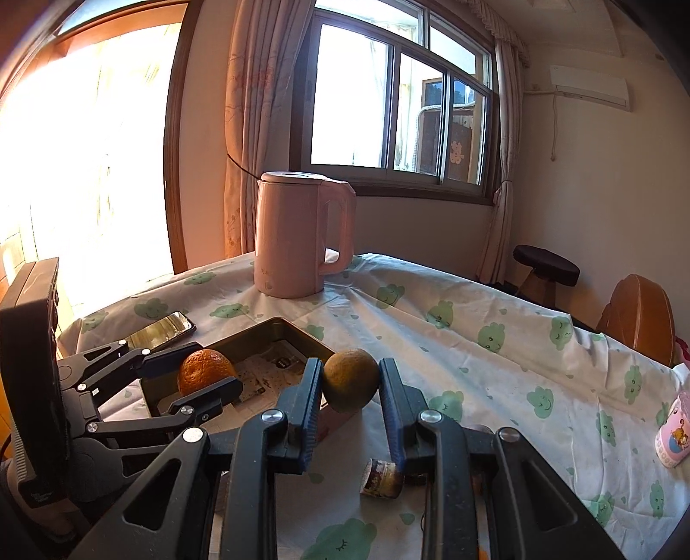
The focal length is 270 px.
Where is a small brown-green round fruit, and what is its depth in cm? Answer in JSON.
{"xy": [350, 372], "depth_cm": 10.4}
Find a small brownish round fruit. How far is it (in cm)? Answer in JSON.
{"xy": [207, 366], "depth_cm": 15.7}
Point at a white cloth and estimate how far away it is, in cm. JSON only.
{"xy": [566, 386], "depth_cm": 27.3}
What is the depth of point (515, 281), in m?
2.105
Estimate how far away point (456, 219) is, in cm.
178.6
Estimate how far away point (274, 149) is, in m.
0.930
